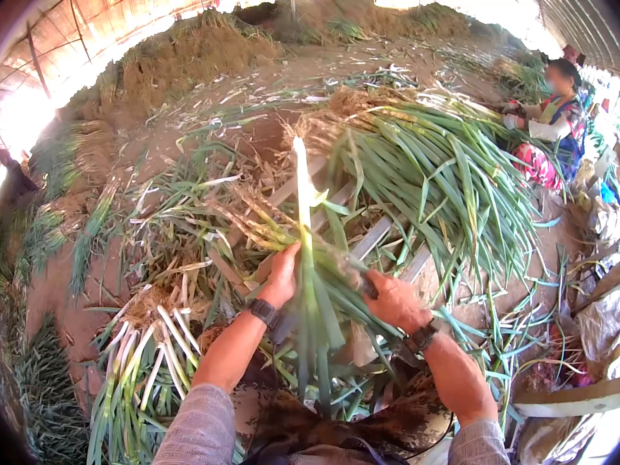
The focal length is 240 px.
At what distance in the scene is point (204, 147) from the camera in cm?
146.5

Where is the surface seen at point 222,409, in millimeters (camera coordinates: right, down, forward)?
(-128, 251, 254)

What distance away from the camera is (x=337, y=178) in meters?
1.186

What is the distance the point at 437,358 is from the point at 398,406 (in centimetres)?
16.6

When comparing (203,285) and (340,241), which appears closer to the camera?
(340,241)

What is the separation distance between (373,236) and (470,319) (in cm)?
63.4

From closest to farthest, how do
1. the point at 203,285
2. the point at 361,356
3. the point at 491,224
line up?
the point at 361,356 < the point at 491,224 < the point at 203,285

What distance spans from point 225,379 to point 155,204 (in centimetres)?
135.1

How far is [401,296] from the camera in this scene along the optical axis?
40.8 cm

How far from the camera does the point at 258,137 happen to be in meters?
1.490

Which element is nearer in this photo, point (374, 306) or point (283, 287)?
point (374, 306)

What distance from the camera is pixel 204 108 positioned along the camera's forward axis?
1.786 metres

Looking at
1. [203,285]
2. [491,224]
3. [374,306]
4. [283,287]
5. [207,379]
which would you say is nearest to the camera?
[207,379]

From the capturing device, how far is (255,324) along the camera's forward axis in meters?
0.419

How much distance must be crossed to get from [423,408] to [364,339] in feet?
0.783

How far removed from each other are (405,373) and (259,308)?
0.483 m

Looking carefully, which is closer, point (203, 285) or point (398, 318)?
point (398, 318)

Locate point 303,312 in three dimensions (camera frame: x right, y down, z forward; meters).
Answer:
(-0.015, 0.182, 0.521)

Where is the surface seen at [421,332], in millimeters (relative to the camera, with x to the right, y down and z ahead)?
(188, 170, 346)

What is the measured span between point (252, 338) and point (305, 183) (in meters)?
0.377

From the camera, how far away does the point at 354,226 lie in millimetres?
1091

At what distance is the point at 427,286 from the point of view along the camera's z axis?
36.40 inches

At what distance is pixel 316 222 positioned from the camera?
735 millimetres
